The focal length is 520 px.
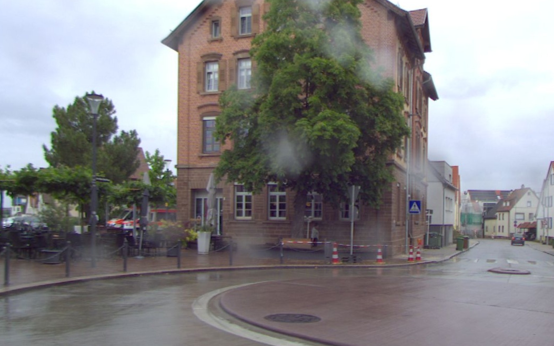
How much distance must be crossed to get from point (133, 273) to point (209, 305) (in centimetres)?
674

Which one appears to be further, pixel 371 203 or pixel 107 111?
pixel 107 111

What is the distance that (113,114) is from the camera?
5060cm

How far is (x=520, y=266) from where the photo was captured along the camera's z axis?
18.3 meters

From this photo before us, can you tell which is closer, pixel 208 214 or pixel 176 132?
pixel 208 214

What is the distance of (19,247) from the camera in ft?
67.7

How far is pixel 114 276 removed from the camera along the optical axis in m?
13.7

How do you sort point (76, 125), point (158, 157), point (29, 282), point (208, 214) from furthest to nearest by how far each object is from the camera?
point (76, 125)
point (158, 157)
point (208, 214)
point (29, 282)

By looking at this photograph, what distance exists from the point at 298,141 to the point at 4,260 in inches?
455

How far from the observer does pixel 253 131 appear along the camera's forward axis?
22.7 m

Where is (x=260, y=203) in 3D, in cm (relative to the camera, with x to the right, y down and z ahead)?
(-92, 170, 2991)

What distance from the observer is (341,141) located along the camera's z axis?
67.6 ft

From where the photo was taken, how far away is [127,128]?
51432 millimetres

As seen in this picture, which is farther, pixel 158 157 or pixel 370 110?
pixel 158 157

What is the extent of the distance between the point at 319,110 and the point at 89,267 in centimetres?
1048

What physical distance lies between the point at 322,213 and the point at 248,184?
4587 millimetres

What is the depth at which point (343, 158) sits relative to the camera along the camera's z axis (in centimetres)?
2096

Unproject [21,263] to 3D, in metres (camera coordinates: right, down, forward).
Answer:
(-6.98, 2.40, 14.39)

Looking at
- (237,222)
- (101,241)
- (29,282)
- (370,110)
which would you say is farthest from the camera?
(237,222)

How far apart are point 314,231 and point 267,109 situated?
27.9 feet

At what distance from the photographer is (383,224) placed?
2713 cm

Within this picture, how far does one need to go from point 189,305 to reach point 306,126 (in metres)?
12.7

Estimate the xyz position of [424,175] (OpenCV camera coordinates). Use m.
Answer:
(12.64, 0.18, 44.05)
